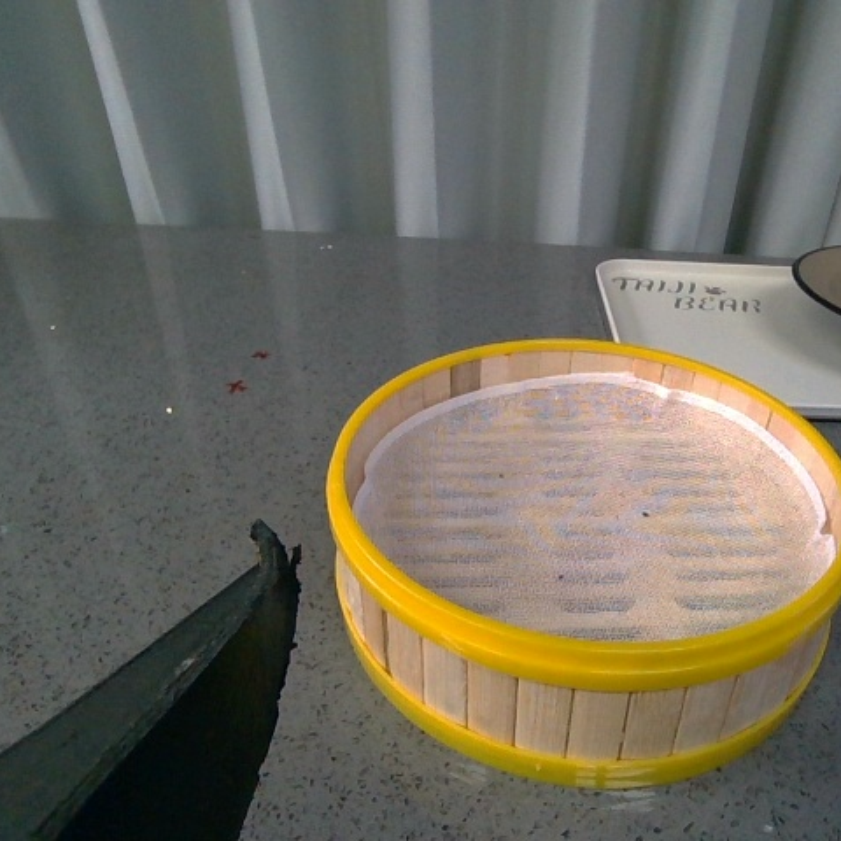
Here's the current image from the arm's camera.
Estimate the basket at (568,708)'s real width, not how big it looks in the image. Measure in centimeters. 19 cm.
